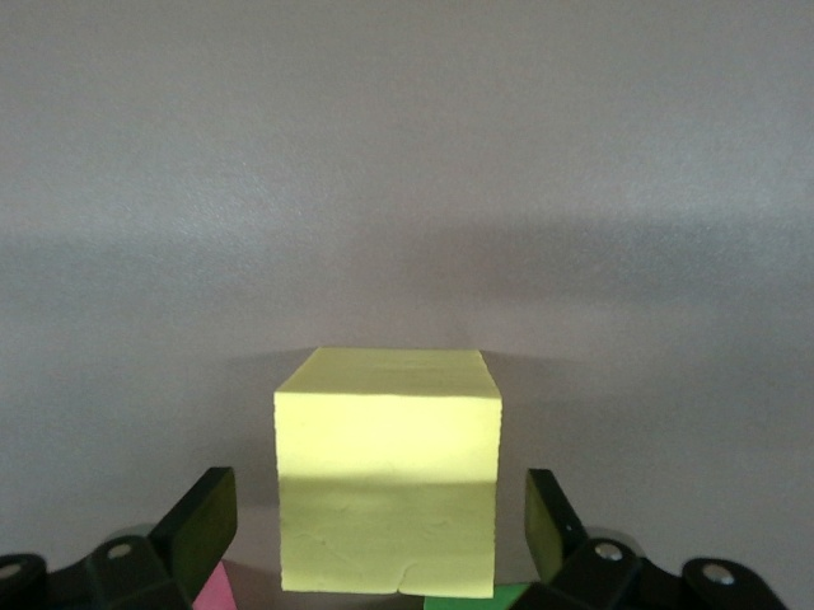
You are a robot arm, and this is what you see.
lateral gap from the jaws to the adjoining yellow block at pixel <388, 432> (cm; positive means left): -0.4
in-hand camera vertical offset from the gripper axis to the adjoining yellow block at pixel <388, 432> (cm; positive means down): -3.1
